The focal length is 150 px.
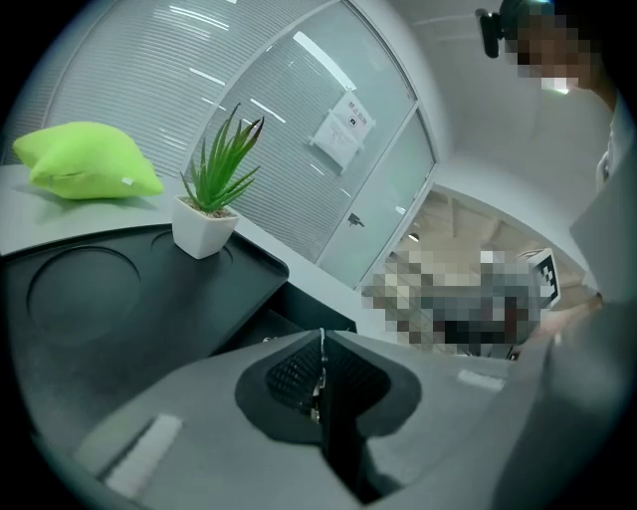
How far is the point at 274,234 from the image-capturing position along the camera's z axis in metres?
0.96

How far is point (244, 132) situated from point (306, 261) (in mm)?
388

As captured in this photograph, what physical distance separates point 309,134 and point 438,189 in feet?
6.59

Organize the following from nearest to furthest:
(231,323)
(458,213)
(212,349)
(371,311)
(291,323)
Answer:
1. (212,349)
2. (231,323)
3. (291,323)
4. (371,311)
5. (458,213)

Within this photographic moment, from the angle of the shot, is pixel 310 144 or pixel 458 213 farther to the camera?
pixel 458 213

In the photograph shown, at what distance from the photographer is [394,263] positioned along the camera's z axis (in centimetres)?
225.2

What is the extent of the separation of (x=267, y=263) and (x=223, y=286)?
72 mm

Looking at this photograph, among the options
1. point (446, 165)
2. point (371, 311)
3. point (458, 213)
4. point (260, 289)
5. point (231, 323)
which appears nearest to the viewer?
point (231, 323)

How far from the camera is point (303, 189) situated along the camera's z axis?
896mm

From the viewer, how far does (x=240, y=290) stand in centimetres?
12.3

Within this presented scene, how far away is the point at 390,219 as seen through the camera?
5.183 feet

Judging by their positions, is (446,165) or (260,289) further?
(446,165)

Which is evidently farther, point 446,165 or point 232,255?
point 446,165

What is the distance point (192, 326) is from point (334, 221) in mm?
1158

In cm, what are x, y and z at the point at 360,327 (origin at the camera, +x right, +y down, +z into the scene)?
(8.4, 14.8, 29.0)

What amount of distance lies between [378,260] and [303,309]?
71.42 inches

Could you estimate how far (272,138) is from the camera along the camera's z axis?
644 mm

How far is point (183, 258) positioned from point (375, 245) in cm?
175.3

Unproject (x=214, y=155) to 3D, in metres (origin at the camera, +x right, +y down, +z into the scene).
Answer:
(-0.087, -0.083, 0.095)

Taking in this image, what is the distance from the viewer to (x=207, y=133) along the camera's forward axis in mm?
476

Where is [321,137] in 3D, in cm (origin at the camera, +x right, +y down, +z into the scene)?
(0.8, -70.2, 75.6)

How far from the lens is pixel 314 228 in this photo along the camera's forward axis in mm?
1102

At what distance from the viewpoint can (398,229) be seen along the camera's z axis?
5.707ft
